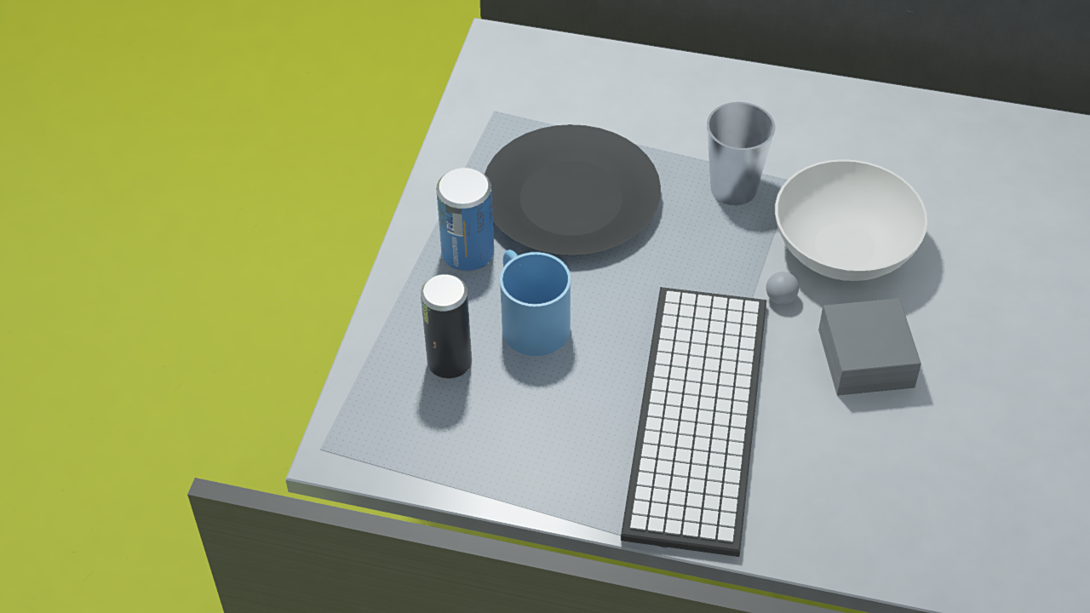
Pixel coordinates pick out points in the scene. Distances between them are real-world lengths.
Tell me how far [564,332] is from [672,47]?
24.20 inches

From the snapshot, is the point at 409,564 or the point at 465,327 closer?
the point at 409,564

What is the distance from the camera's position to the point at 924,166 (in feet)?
7.231

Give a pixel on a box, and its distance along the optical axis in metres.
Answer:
(869, 346), 1.955 metres

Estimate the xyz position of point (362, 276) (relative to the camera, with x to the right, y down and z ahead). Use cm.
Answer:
(-33.7, -5.6, 312.2)

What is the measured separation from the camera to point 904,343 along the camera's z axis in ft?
6.422

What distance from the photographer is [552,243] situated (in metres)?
2.105

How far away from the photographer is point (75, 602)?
269.2cm

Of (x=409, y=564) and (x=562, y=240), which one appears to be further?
(x=562, y=240)

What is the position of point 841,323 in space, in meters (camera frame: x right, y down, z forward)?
(0.347, 0.019, 1.977)

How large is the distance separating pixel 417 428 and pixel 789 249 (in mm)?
502

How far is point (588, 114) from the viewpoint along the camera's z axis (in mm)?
2270

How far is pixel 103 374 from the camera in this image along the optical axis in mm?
2982

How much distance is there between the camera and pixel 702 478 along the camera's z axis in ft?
6.160

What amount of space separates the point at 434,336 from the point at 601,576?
45.6 cm

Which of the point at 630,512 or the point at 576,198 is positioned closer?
the point at 630,512

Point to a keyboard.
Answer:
(696, 423)

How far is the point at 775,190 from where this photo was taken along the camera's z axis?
2.177 m

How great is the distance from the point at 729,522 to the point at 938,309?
418 mm
